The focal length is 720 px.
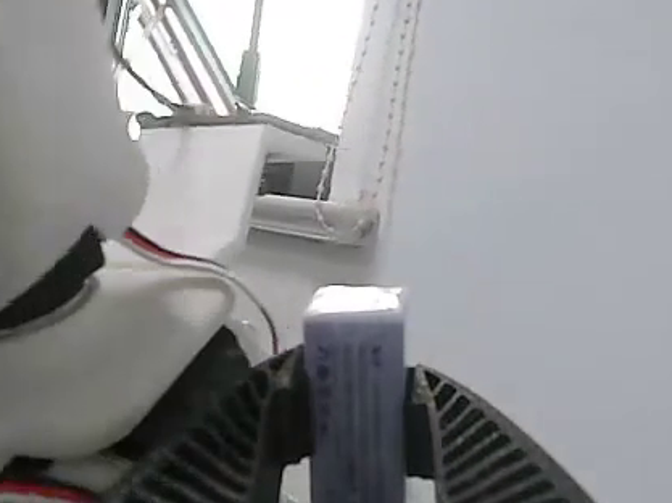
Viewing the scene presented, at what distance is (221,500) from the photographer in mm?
92

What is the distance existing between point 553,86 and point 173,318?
15.41 inches

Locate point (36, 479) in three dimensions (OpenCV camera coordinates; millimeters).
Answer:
(-50, 39, 130)

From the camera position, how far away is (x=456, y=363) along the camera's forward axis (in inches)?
19.91

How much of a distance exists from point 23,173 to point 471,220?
43.0cm

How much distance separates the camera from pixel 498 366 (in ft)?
1.571

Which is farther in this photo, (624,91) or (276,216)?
(276,216)

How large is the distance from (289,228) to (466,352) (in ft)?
0.655

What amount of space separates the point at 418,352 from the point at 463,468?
43.9cm

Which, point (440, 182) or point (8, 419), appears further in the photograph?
point (440, 182)

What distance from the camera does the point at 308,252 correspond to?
63.8 cm

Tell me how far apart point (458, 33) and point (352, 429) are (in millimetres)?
473

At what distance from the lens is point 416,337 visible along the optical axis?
0.535 m

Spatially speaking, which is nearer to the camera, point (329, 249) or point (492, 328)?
point (492, 328)

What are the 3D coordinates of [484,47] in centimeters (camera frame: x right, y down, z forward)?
(10.8, -14.9, 51.9)

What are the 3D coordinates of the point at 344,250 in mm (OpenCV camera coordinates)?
(7, -1, 602)

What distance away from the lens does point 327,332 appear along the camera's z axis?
0.391ft

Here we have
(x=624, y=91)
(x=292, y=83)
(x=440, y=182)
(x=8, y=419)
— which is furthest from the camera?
(x=292, y=83)

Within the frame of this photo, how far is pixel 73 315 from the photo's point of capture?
0.426 ft

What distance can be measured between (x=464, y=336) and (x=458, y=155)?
0.429ft

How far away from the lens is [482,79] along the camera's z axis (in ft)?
1.691

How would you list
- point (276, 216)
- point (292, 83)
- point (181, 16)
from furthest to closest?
point (181, 16), point (292, 83), point (276, 216)

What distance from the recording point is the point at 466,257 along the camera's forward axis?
50.6 cm
